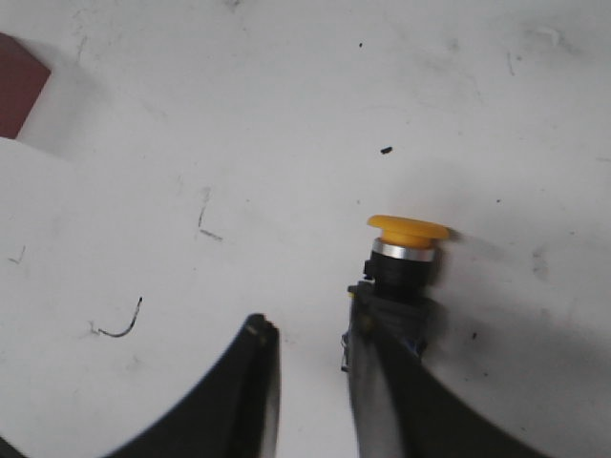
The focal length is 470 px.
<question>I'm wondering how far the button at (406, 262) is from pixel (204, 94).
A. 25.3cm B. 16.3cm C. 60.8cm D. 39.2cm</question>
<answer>B. 16.3cm</answer>
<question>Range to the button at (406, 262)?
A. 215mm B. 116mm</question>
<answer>A. 215mm</answer>
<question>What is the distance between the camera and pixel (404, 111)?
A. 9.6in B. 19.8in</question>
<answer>A. 9.6in</answer>
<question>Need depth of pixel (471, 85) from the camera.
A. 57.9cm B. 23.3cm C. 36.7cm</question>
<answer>B. 23.3cm</answer>
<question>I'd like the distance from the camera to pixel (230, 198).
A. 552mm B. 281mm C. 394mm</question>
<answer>B. 281mm</answer>
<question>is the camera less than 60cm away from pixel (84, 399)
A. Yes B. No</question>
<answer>A. Yes</answer>
